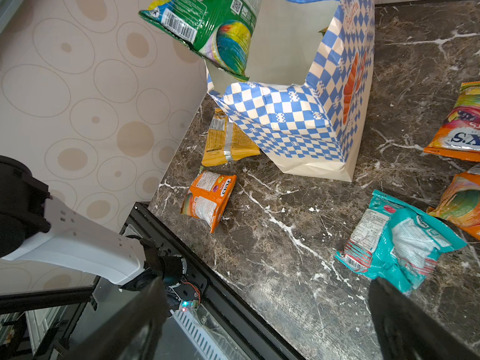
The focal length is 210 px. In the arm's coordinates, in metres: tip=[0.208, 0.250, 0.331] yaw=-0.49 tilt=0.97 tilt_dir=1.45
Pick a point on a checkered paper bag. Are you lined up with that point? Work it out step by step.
Checkered paper bag: at (304, 121)
Where the gripper would land if it went straight down: (356, 276)
Gap right in the image ~ -0.009 m
Gap up in the image ~ 0.157 m
Image right, in the arm's axes = (cos(yaw), sin(yaw)) = (cos(-0.49), sin(-0.49)) = (0.882, -0.471)
Image up, in the arm's axes = (-sin(yaw), cos(yaw)) = (0.471, 0.882)
Move = gap right * image right + gap up * image up = -0.009 * (0.882, -0.471) + 0.157 * (0.471, 0.882) = (0.066, 0.143) m
Goal = tip + move = (0.208, 0.250) + (0.066, 0.143) = (0.274, 0.393) m
Distance to move = sqrt(0.066**2 + 0.143**2) = 0.157 m
Lined up (within 0.02 m)? 0.157 >= 0.02, so no
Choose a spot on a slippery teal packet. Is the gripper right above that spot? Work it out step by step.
Slippery teal packet: at (397, 243)
Where the gripper would land if it went straight down: (356, 276)
Gap right in the image ~ 0.069 m
Gap up in the image ~ 0.043 m
Image right, in the arm's axes = (cos(yaw), sin(yaw)) = (cos(-0.49), sin(-0.49)) = (0.882, -0.471)
Image up, in the arm's axes = (-sin(yaw), cos(yaw)) = (0.471, 0.882)
Move = gap right * image right + gap up * image up = 0.069 * (0.882, -0.471) + 0.043 * (0.471, 0.882) = (0.081, 0.005) m
Goal = tip + move = (0.208, 0.250) + (0.081, 0.005) = (0.289, 0.255) m
Distance to move = sqrt(0.081**2 + 0.005**2) = 0.081 m
Lined up (within 0.02 m)? 0.081 >= 0.02, so no
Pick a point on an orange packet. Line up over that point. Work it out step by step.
Orange packet: at (206, 199)
Where the gripper would land if it went straight down: (356, 276)
Gap right in the image ~ -0.314 m
Gap up in the image ~ 0.153 m
Image right, in the arm's axes = (cos(yaw), sin(yaw)) = (cos(-0.49), sin(-0.49)) = (0.882, -0.471)
Image up, in the arm's axes = (-sin(yaw), cos(yaw)) = (0.471, 0.882)
Move = gap right * image right + gap up * image up = -0.314 * (0.882, -0.471) + 0.153 * (0.471, 0.882) = (-0.205, 0.283) m
Goal = tip + move = (0.208, 0.250) + (-0.205, 0.283) = (0.003, 0.533) m
Distance to move = sqrt((-0.205)**2 + 0.283**2) = 0.349 m
Lined up before the move (within 0.02 m)? 0.349 >= 0.02, so no
